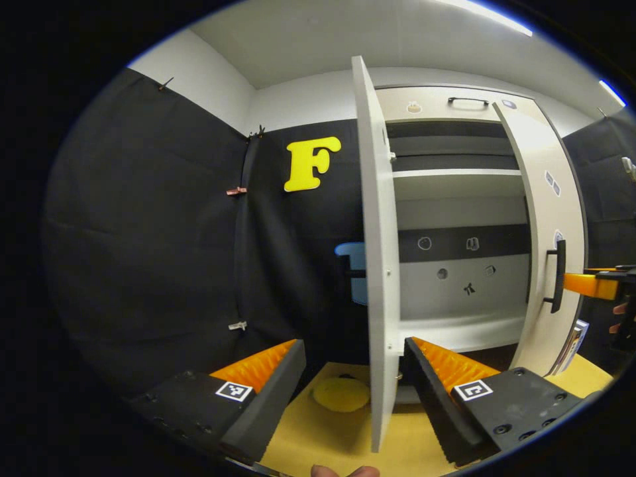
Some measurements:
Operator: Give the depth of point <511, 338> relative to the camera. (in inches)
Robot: about 11.5 in
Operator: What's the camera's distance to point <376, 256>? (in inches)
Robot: about 6.8 in
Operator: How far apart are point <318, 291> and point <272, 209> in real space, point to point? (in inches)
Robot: about 19.1 in
